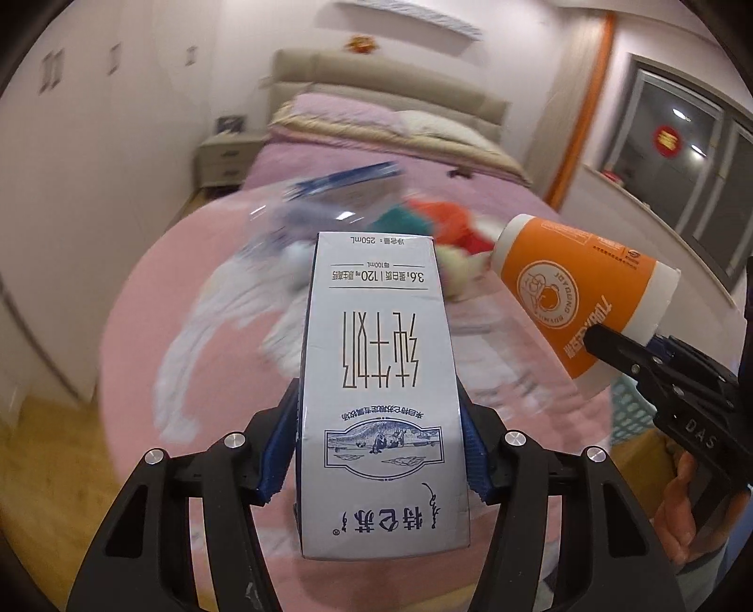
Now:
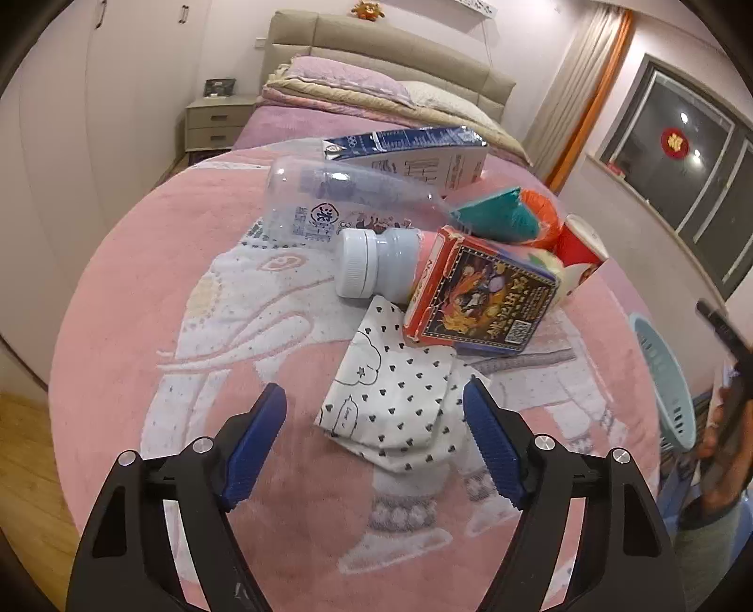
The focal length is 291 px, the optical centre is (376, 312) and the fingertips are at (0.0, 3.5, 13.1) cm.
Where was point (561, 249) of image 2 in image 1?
[470, 243]
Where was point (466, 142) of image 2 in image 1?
[389, 173]
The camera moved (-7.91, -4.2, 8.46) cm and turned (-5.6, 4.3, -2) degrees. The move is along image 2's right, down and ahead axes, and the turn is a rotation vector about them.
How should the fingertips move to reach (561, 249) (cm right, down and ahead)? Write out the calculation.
Same point in image 1: (470, 243)
Lens distortion: too large to triangulate
Depth ≈ 20.1 cm
Right of the camera ≈ 15.2 cm
Down from the camera ≈ -5.2 cm
From the fingertips = (right, down, depth) - fingertips = (15.2, -5.2, 20.1) - (0.0, 3.5, 13.1) = (15.2, -8.7, 7.0) cm
Would the fingertips close on that exact spot? no
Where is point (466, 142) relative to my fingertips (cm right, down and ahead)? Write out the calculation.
Same point in image 1: (389, 173)
Lens distortion: too large to triangulate
Depth ≈ 20.1 cm
Right of the camera ≈ 7.4 cm
Down from the camera ≈ -14.0 cm
From the fingertips = (right, down, depth) - fingertips = (7.4, -14.0, 20.1) - (0.0, 3.5, 13.1) = (7.4, -17.5, 7.0) cm
Would the fingertips close on that exact spot? no
